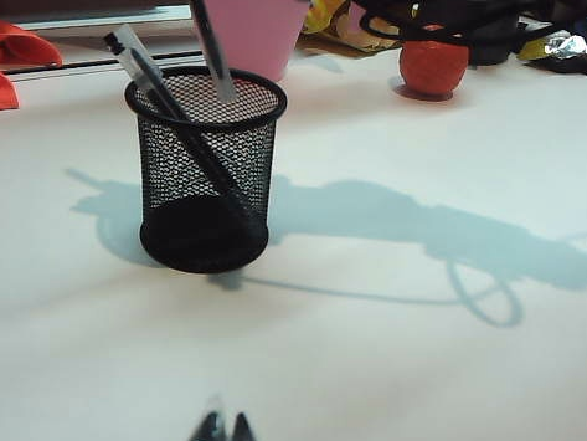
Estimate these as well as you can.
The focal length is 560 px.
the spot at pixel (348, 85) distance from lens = 62.3 cm.
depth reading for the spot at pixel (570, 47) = 73.2 cm.
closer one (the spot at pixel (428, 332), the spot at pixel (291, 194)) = The spot at pixel (428, 332).
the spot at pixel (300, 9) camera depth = 56.5 cm.
